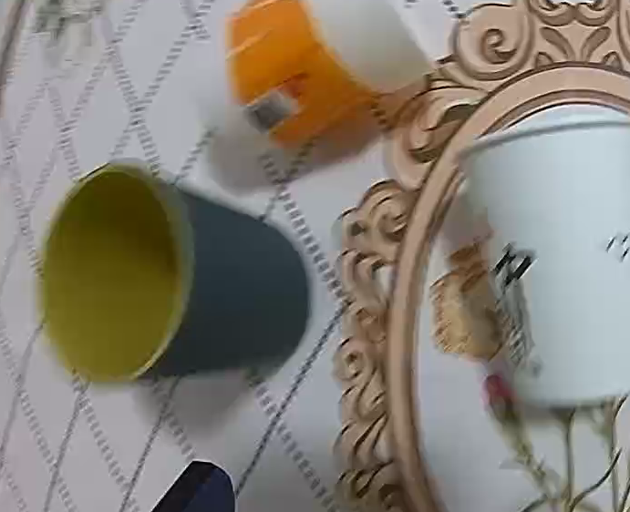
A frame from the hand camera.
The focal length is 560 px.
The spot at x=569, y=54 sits 220 mm from the camera.
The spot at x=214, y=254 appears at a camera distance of 171 mm.
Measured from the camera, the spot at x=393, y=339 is 237 mm away.
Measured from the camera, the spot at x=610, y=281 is 152 mm away.
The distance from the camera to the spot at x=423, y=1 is 252 mm.
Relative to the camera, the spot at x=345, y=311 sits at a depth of 248 mm.
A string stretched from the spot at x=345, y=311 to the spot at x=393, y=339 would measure 25 mm.
